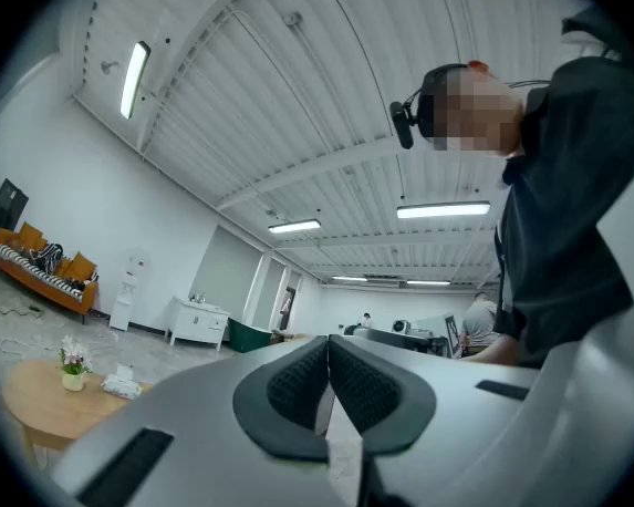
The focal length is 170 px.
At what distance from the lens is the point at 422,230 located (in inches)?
108.36

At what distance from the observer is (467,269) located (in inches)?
135.93

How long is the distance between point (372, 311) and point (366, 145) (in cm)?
471.7

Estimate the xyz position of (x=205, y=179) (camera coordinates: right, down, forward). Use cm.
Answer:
(-213.7, -139.8, 271.9)

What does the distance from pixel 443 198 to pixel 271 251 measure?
14.419ft

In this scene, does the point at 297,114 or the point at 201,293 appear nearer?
the point at 297,114

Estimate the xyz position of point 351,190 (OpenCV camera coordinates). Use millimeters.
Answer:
(495, -920, 2314)

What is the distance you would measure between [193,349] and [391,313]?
5.13 meters

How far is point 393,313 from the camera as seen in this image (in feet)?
15.41

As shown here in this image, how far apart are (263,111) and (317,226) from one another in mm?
1822

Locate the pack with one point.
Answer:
(120, 384)

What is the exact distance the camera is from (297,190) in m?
2.61

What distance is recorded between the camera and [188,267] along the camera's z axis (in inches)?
114.70

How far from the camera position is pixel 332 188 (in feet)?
7.86

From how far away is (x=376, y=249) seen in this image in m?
3.84

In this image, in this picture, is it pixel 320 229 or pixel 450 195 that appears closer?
pixel 450 195

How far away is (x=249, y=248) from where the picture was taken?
4.33m

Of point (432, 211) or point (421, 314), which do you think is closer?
point (432, 211)
